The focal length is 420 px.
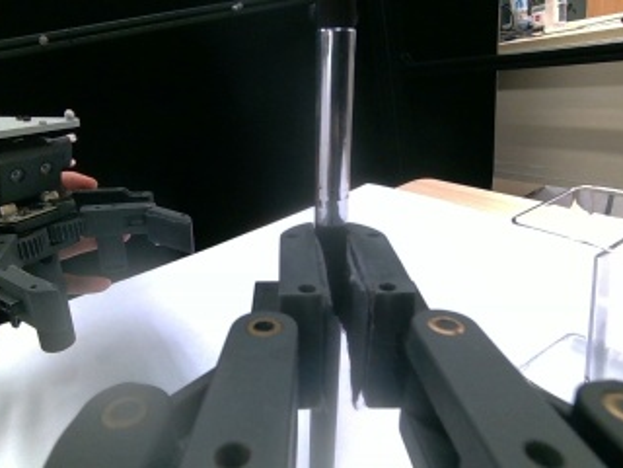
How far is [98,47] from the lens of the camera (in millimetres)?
1009

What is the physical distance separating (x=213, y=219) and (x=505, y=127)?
1.089 meters

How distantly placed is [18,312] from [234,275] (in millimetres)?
253

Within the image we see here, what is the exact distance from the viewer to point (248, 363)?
6.1 centimetres

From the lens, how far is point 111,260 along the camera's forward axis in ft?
0.962

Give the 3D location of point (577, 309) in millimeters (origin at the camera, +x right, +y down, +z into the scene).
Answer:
(179, 51, 294)

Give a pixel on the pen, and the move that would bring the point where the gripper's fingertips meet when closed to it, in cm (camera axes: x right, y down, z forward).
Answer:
(333, 125), offset (0.2, -3.0, -1.9)

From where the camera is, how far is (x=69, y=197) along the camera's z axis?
0.271 meters

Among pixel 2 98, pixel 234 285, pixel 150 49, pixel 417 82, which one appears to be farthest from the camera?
pixel 417 82

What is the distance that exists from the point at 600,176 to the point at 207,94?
4.022 feet

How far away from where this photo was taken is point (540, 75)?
1.390m

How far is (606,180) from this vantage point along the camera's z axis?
1.343m

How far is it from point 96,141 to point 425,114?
95.0 cm

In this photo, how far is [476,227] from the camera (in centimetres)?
43.0

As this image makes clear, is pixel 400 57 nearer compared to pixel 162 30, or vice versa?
pixel 162 30

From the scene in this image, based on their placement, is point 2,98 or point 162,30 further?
point 162,30

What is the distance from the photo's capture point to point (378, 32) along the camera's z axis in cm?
132.8

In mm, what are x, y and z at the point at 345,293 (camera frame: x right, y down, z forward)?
(8, 14, 99)
